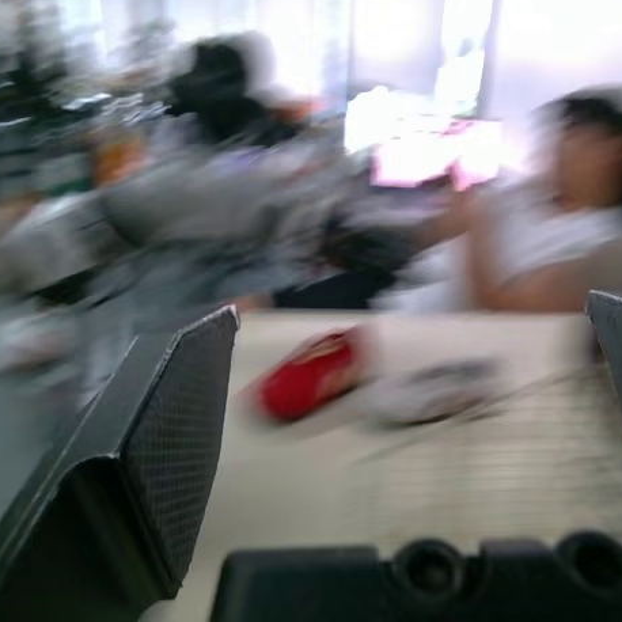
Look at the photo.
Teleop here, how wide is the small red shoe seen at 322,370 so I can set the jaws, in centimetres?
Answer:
Probably around 6.5 centimetres.
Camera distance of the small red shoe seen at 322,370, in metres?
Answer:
Its depth is about 0.570 metres.
